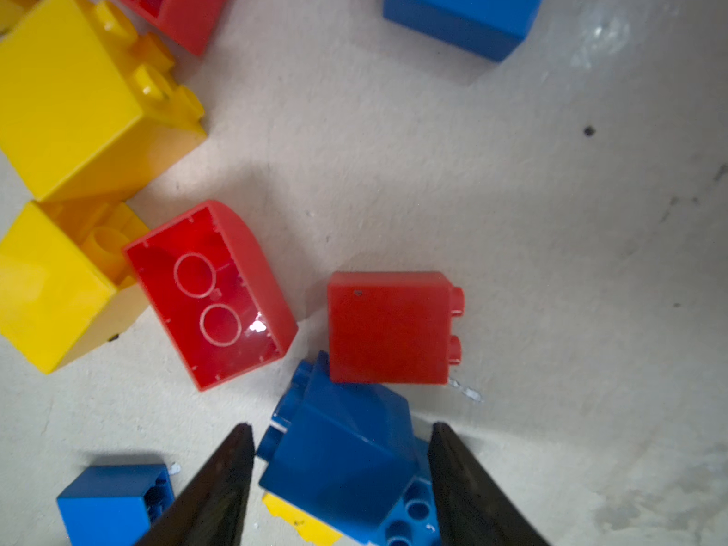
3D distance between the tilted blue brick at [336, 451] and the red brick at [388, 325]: 38 mm
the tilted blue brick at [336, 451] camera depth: 91 mm
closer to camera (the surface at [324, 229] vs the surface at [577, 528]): the surface at [324, 229]
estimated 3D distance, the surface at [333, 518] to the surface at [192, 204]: 107 mm
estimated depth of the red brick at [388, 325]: 101 mm
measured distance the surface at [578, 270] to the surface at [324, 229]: 88 mm
